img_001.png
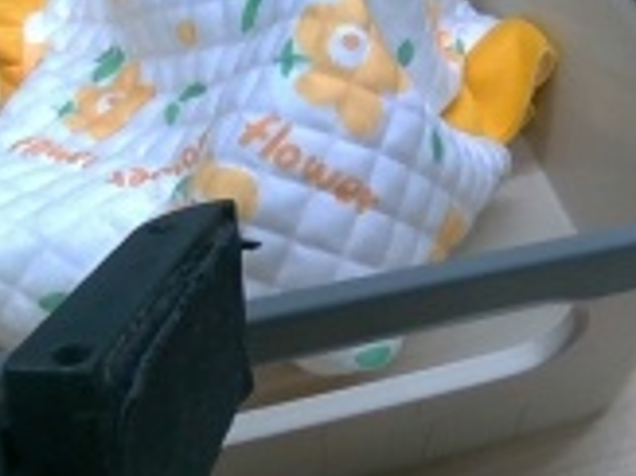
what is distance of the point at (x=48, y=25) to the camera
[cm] 28.3cm.
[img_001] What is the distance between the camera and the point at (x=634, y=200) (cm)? 21.9cm.
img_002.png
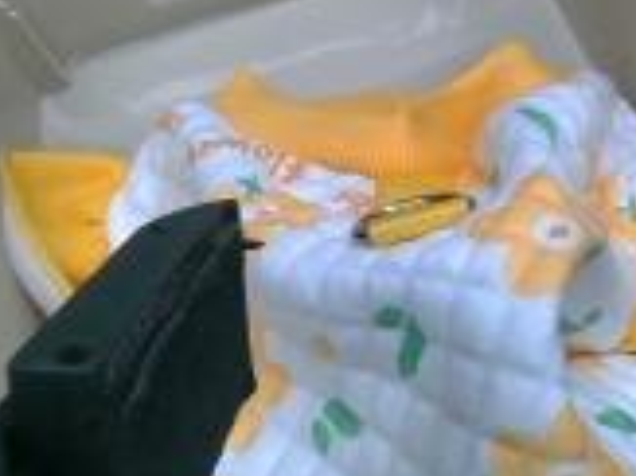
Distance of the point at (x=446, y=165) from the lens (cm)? 20.9cm.
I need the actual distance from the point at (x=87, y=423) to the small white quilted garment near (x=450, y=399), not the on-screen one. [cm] 8.6cm.
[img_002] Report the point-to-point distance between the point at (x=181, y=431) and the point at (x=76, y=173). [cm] 17.5cm.
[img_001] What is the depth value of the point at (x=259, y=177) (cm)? 17.6cm.
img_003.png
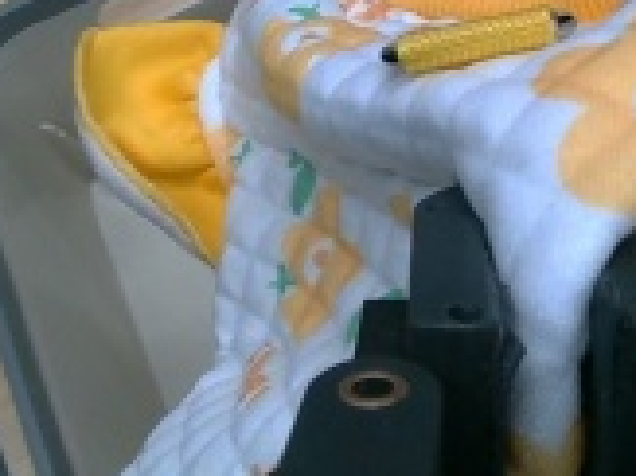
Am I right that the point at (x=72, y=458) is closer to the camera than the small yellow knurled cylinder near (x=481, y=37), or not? No.
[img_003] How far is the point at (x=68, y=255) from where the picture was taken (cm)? 32.3cm.
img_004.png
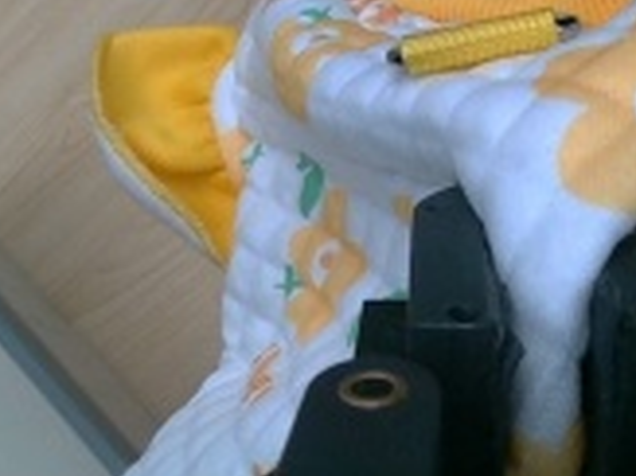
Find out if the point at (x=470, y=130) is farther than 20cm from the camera No.
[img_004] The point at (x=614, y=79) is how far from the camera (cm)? 8.9cm.
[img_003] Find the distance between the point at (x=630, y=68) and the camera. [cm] 8.8cm.
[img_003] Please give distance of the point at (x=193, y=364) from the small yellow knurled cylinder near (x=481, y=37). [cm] 25.2cm.
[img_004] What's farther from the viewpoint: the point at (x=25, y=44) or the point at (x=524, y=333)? The point at (x=25, y=44).
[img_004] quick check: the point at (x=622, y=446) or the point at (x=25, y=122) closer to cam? The point at (x=622, y=446).
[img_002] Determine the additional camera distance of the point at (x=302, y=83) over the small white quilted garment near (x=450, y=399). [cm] 13.4cm.
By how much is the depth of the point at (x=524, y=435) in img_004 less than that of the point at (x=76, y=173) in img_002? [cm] 16.0cm.
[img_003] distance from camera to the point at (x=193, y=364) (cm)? 33.6cm.
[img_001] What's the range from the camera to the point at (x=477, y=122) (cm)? 25.5cm.
